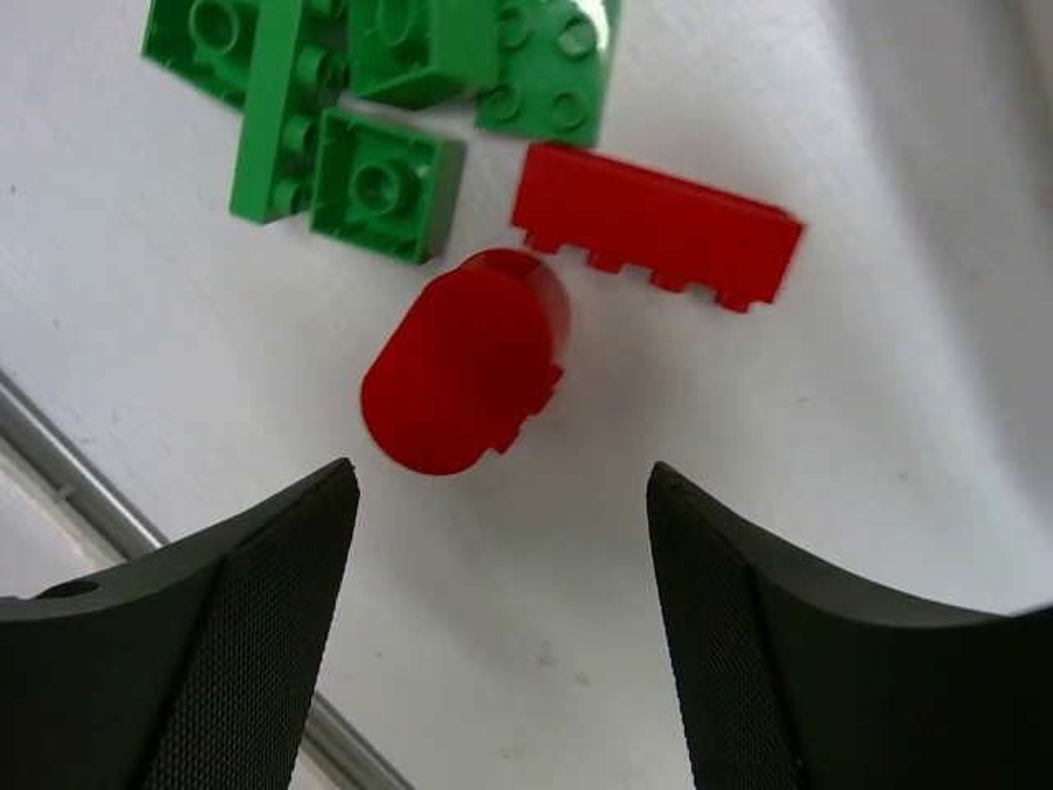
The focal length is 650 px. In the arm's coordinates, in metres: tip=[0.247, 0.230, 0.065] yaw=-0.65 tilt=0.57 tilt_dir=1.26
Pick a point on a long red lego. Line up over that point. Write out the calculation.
Long red lego: at (658, 223)
Spot straight below the gripper: (523, 433)
Offset right in the picture: about 0.031 m
Offset up in the picture: about 0.056 m
Picture right, in the arm's axes = (cos(yaw), sin(yaw)) = (cos(-0.65), sin(-0.65)) = (0.796, -0.605)
Picture up, in the arm's axes = (-sin(yaw), cos(yaw)) = (0.605, 0.796)
Move = offset right * picture right + offset up * picture up = 0.031 * (0.796, -0.605) + 0.056 * (0.605, 0.796) = (0.059, 0.026) m
Goal = tip + move = (0.247, 0.230) + (0.059, 0.026) = (0.306, 0.256) m
Distance to move = sqrt(0.059^2 + 0.026^2) = 0.064 m
Lined up already (within 0.02 m)? 0.064 >= 0.02, so no
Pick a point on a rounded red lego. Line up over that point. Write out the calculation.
Rounded red lego: at (463, 371)
Spot straight below the gripper: (523, 433)
Offset right in the picture: about -0.015 m
Offset up in the picture: about 0.018 m
Picture right, in the arm's axes = (cos(yaw), sin(yaw)) = (cos(-0.65), sin(-0.65)) = (0.796, -0.605)
Picture up, in the arm's axes = (-sin(yaw), cos(yaw)) = (0.605, 0.796)
Move = offset right * picture right + offset up * picture up = -0.015 * (0.796, -0.605) + 0.018 * (0.605, 0.796) = (-0.001, 0.023) m
Goal = tip + move = (0.247, 0.230) + (-0.001, 0.023) = (0.246, 0.253) m
Distance to move = sqrt((-0.001)^2 + 0.023^2) = 0.023 m
Lined up already (within 0.02 m)? 0.023 >= 0.02, so no
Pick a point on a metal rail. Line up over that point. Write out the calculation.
Metal rail: at (99, 496)
Spot straight below the gripper: (523, 433)
Offset right in the picture: about -0.178 m
Offset up in the picture: about -0.056 m
Picture right, in the arm's axes = (cos(yaw), sin(yaw)) = (cos(-0.65), sin(-0.65)) = (0.796, -0.605)
Picture up, in the arm's axes = (-sin(yaw), cos(yaw)) = (0.605, 0.796)
Move = offset right * picture right + offset up * picture up = -0.178 * (0.796, -0.605) + (-0.056) * (0.605, 0.796) = (-0.176, 0.063) m
Goal = tip + move = (0.247, 0.230) + (-0.176, 0.063) = (0.071, 0.293) m
Distance to move = sqrt((-0.176)^2 + 0.063^2) = 0.187 m
Lined up already (within 0.02 m)? 0.187 >= 0.02, so no
